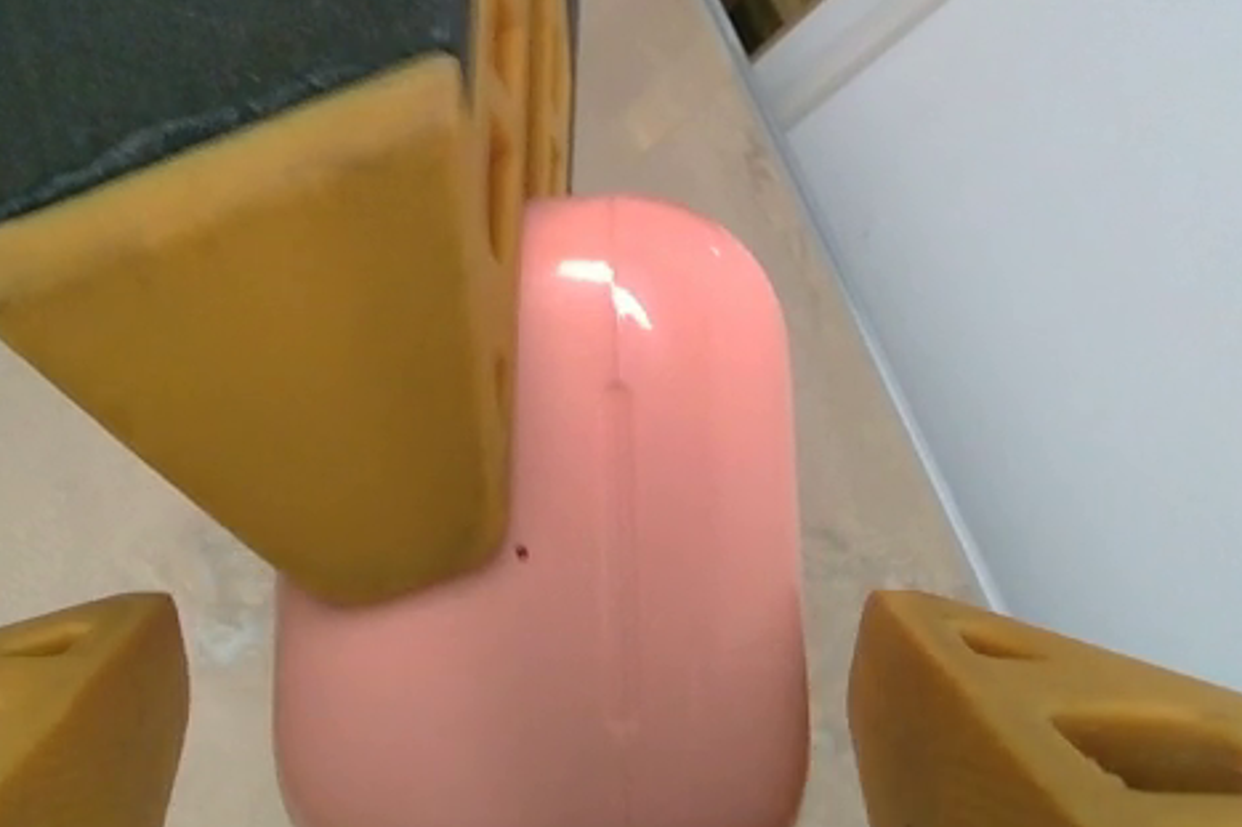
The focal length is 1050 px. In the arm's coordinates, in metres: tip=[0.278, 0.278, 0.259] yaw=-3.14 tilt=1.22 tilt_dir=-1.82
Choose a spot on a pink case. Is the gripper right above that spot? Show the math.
Pink case: pixel (567, 724)
Where the gripper would land: (520, 642)
Offset right in the image: about -0.003 m
Offset up in the image: about -0.010 m
Image right, in the arm's axes = (cos(yaw), sin(yaw)) = (cos(-3.14), sin(-3.14)) = (-1.000, -0.002)
Image up, in the arm's axes = (-sin(yaw), cos(yaw)) = (0.002, -1.000)
Move = offset right * image right + offset up * image up = -0.003 * (-1.000, -0.002) + (-0.010) * (0.002, -1.000) = (0.003, 0.010) m
New position = tip + move = (0.278, 0.278) + (0.003, 0.010) = (0.281, 0.288) m
Length of the move = sqrt(0.003^2 + 0.010^2) = 0.010 m
Lined up (within 0.02 m)? 0.010 < 0.02, so yes
